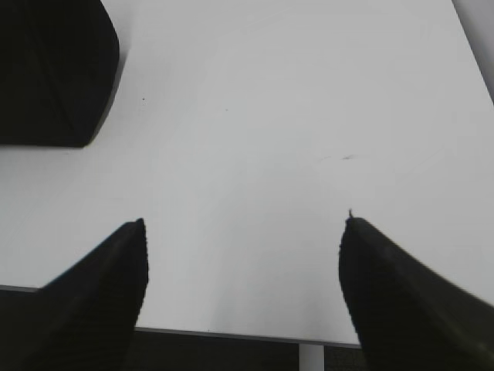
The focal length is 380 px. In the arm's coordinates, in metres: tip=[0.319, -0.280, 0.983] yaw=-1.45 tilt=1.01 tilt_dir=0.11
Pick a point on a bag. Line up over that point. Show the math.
Bag: pixel (54, 69)
Going straight down, the gripper lands at: (239, 354)
Offset right in the image ≈ -0.163 m
Offset up in the image ≈ 0.220 m
Image right, in the arm's axes = (cos(yaw), sin(yaw)) = (cos(-1.45), sin(-1.45)) = (0.121, -0.993)
Image up, in the arm's axes = (-sin(yaw), cos(yaw)) = (0.993, 0.121)
Move = offset right × image right + offset up × image up = -0.163 × (0.121, -0.993) + 0.220 × (0.993, 0.121) = (0.199, 0.188) m
Goal = tip + move = (0.319, -0.280) + (0.199, 0.188) = (0.518, -0.092) m
Distance to move = √(0.199² + 0.188²) = 0.274 m
Lined up before the move (within 0.02 m)? 0.274 ≥ 0.02, so no
